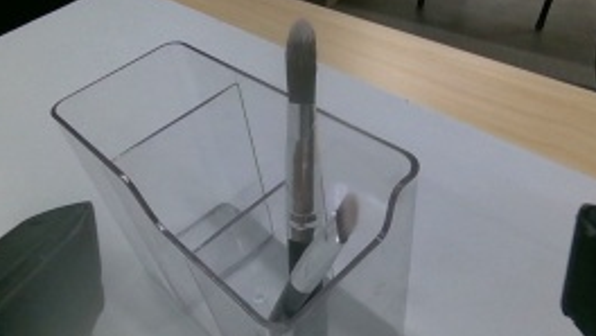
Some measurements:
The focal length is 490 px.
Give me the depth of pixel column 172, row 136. about 7.0 in
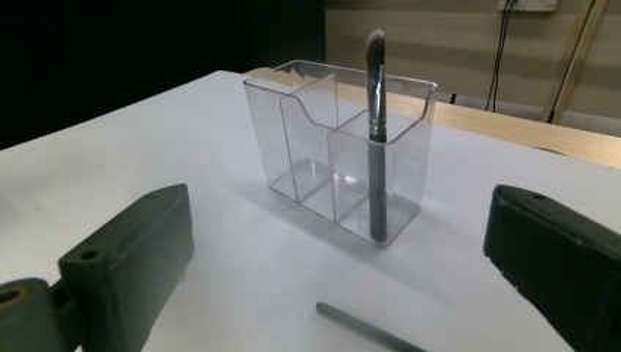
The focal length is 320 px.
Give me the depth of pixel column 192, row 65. about 35.1 in
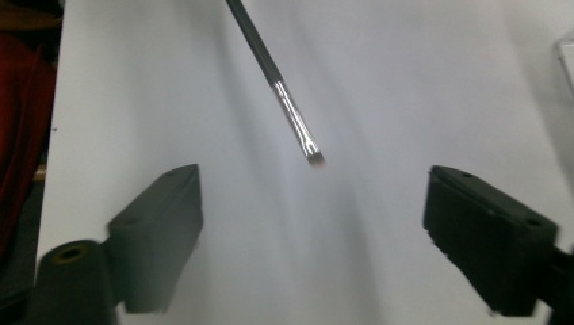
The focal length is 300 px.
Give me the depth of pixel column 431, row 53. about 7.1 in
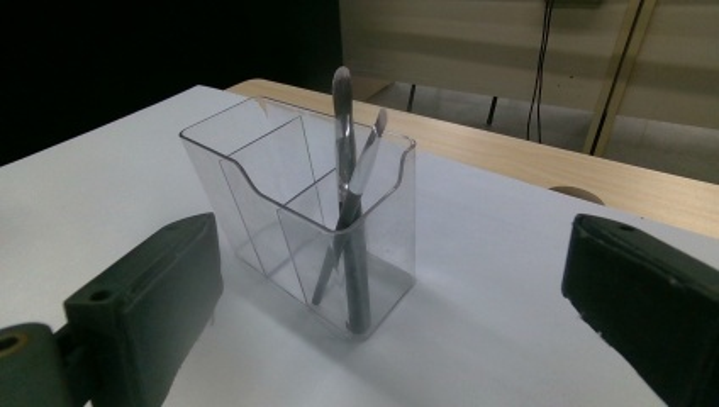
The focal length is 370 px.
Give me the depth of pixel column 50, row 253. about 11.6 in
